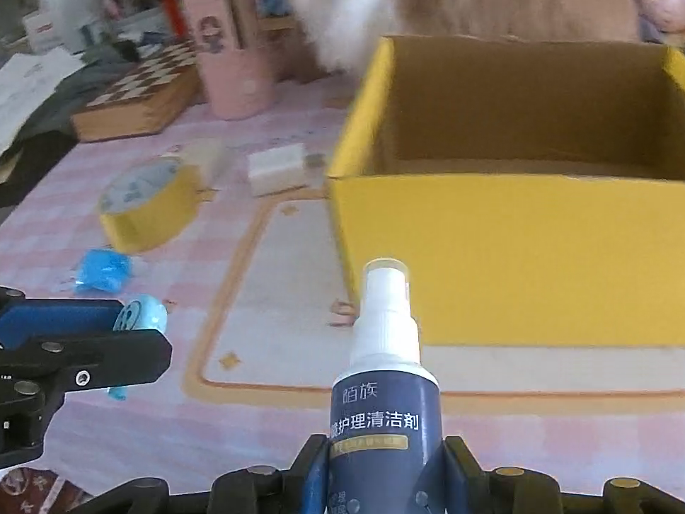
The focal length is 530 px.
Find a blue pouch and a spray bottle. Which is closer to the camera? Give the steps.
Blue pouch: pixel (103, 270), depth ≈ 37.8 cm
Spray bottle: pixel (386, 411), depth ≈ 12.7 cm
Comparison: 12.7 < 37.8
Closer to the camera: spray bottle
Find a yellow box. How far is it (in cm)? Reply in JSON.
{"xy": [556, 255], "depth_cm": 25.2}
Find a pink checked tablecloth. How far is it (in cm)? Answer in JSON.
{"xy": [613, 418], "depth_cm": 26.9}
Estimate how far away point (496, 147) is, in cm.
43.6
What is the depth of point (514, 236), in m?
0.246
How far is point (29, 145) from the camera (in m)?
0.614
